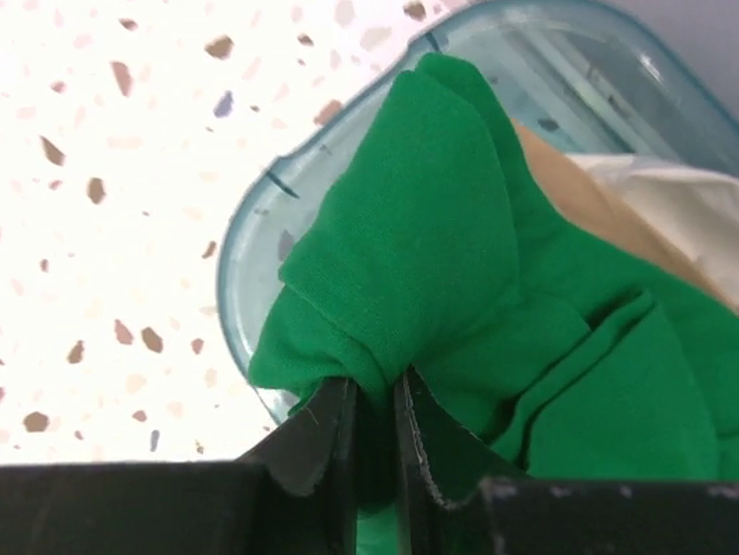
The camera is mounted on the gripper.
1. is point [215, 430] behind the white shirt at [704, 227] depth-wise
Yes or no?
Yes.
